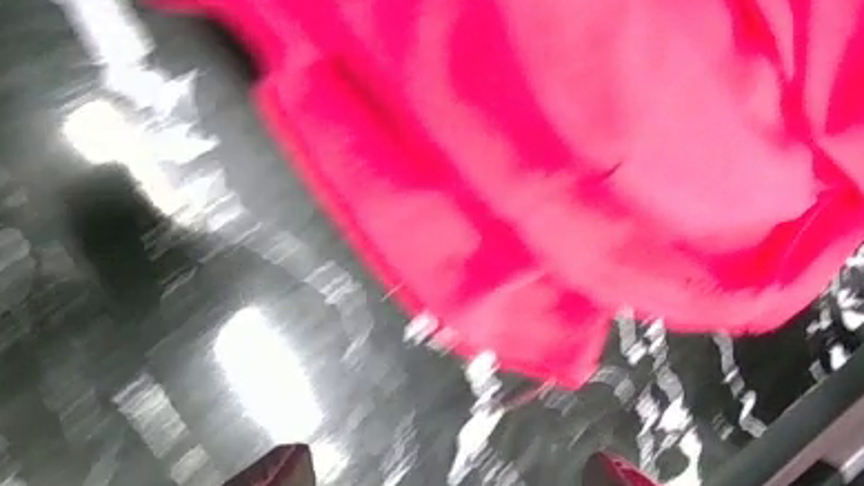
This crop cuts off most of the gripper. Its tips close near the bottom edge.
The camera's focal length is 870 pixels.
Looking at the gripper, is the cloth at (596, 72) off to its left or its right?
right
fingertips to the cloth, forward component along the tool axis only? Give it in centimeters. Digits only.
11.0
